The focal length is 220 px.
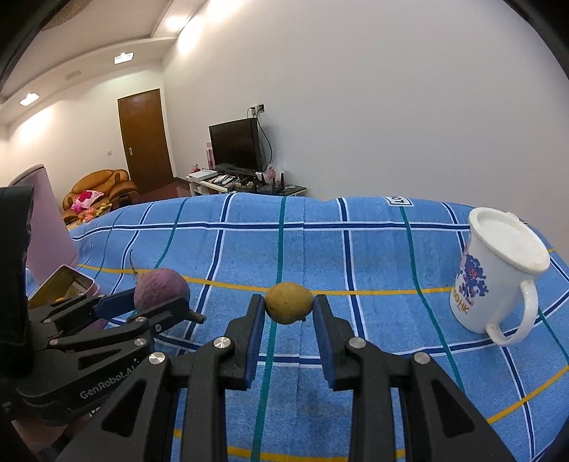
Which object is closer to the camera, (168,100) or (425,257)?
(425,257)

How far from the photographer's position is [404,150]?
927 millimetres

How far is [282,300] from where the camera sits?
0.120m

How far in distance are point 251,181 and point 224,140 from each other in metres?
0.606

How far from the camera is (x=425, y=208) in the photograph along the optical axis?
0.241 m

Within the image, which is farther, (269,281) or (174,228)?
(174,228)

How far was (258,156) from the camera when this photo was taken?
5.215ft

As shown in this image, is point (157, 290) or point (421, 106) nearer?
point (157, 290)

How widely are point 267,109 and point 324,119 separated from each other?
55.0 cm

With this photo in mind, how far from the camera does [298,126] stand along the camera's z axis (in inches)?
52.75

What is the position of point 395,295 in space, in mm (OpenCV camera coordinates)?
(111, 52, 201)

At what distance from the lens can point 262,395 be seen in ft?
0.426

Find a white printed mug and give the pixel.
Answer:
(498, 270)

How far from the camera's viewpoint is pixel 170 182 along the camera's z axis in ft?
12.730

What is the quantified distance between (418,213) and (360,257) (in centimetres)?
9.9

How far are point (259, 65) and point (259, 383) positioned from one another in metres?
1.934

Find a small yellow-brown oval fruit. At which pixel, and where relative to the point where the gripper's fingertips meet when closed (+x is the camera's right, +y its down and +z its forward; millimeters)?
(289, 302), offset (0, -4, -10)

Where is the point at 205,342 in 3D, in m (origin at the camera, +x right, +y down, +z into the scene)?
(-0.074, 0.087, 0.172)

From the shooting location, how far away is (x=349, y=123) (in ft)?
3.532
